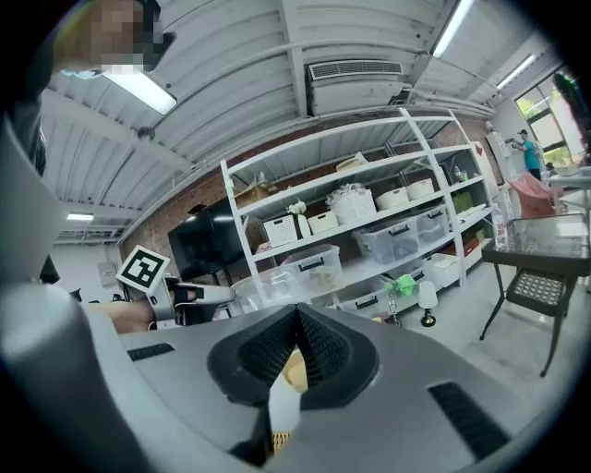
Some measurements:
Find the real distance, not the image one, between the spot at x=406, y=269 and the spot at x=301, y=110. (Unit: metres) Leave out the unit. 2.40
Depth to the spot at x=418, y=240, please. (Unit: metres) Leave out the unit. 0.95
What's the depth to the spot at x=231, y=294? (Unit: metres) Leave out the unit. 0.22
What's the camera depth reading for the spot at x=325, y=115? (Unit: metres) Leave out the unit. 1.59
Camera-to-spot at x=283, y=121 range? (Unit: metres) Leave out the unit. 1.90
